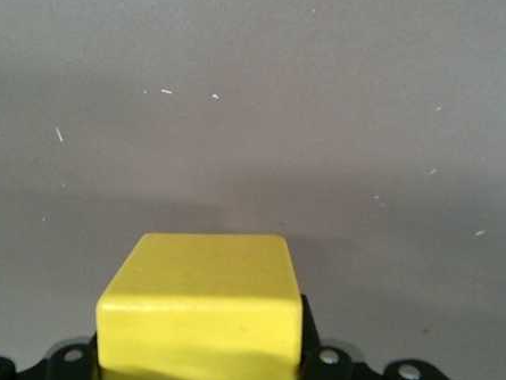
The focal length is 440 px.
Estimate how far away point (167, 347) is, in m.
0.11
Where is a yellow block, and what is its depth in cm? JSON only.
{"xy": [200, 311], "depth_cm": 10.8}
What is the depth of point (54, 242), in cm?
21.1
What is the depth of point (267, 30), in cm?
18.4
